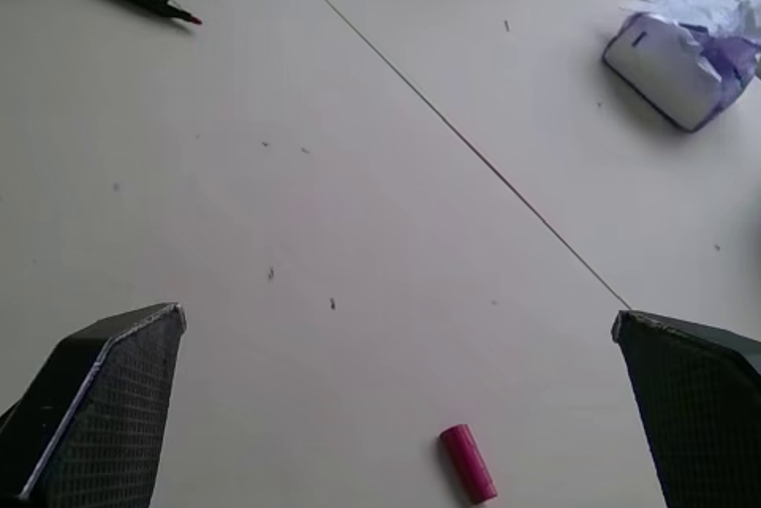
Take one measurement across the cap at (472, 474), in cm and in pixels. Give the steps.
Physical size ≈ 3.2 cm
Endpoints: (451, 428), (485, 501)
Size in the image = sqrt((485 - 451)^2 + (501 - 428)^2) = 81 px
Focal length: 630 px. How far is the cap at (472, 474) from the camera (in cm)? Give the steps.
Depth = focal length * physical size / size in the image = 630 * 3.2 / 81 = 24.9 cm
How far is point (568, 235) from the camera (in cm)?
37.8
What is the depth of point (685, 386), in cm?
8.3
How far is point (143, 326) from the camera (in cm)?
8.6
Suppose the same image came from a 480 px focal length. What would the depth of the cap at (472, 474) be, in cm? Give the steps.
Depth = focal length * physical size / size in the image = 480 * 3.2 / 81 = 19.0 cm
